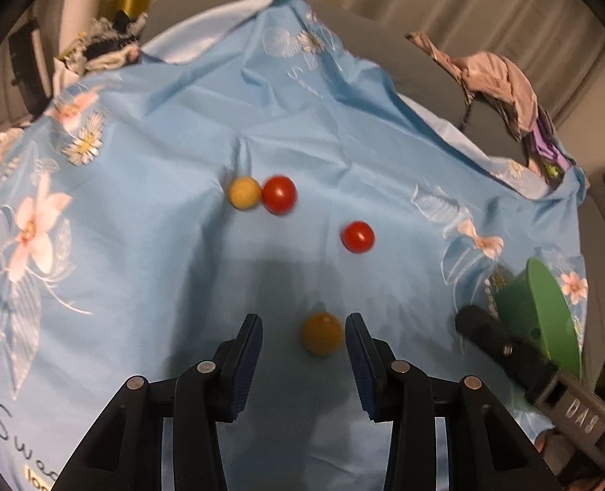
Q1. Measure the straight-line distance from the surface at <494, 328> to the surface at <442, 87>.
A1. Approx. 55.3 cm

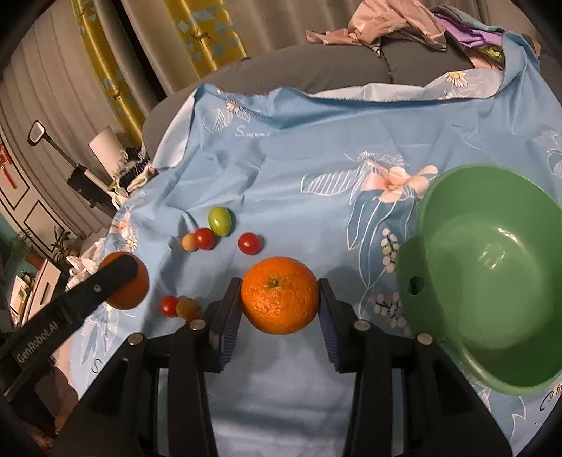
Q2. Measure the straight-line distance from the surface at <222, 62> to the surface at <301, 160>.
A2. Approx. 77.1 cm

